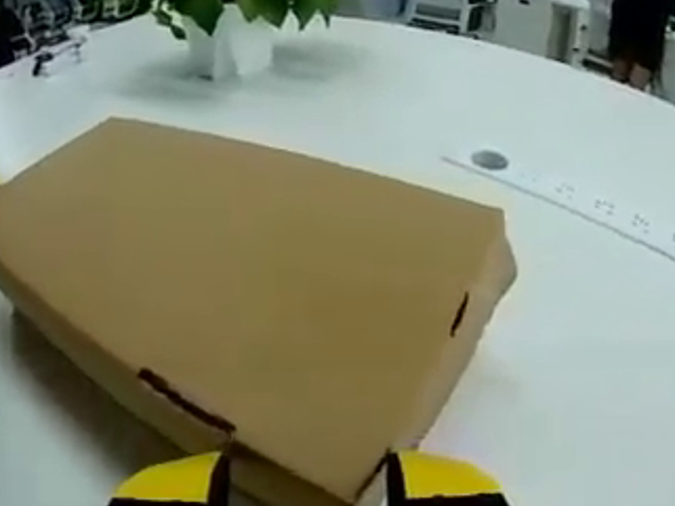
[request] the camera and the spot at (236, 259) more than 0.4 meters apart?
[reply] No.
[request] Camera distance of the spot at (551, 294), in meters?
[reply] 0.287
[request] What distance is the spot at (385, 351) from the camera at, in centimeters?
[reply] 13.7
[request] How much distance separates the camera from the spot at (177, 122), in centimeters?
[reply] 53.3
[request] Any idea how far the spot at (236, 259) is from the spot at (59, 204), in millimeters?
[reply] 125
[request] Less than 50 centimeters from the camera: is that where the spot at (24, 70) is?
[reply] No.
